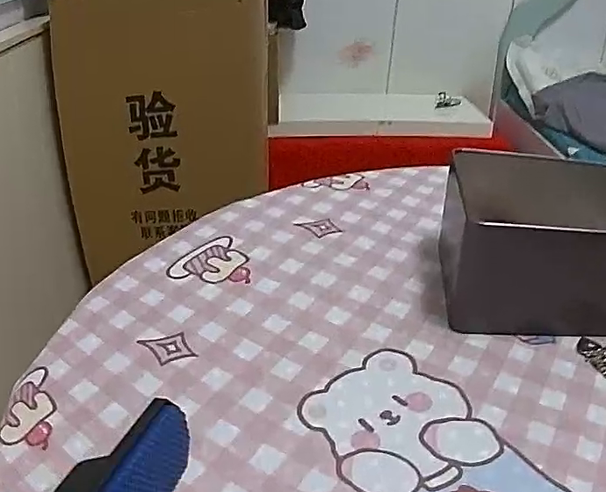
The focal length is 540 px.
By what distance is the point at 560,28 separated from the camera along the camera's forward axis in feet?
5.34

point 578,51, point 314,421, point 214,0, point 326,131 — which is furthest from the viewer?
point 578,51

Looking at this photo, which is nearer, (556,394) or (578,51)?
(556,394)

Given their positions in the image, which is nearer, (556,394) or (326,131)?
(556,394)

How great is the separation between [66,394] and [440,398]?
0.18 m

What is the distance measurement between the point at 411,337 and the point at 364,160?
1.27m

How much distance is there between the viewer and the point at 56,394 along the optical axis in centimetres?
24.1

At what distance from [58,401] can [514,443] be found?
0.701ft

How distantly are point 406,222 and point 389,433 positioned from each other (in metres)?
0.18

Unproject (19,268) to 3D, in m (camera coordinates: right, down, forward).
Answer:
(-0.548, 0.041, 0.940)

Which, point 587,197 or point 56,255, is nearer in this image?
point 587,197

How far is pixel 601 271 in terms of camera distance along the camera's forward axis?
247 millimetres

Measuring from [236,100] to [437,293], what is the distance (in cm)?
84.9

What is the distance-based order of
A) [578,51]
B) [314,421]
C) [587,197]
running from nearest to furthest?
[314,421], [587,197], [578,51]

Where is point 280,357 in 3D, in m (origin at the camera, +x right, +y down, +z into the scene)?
(-0.012, 0.055, 0.268)

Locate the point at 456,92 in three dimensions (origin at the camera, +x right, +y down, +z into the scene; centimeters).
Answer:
(51.7, -53.5, 177.3)

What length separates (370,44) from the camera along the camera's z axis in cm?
168.6

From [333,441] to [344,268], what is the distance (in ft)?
0.43

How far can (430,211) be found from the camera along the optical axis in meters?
0.39

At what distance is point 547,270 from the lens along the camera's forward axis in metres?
0.25

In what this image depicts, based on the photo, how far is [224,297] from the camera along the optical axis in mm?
308

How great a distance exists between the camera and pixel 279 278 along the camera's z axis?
0.32 meters

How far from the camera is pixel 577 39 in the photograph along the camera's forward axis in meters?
1.65
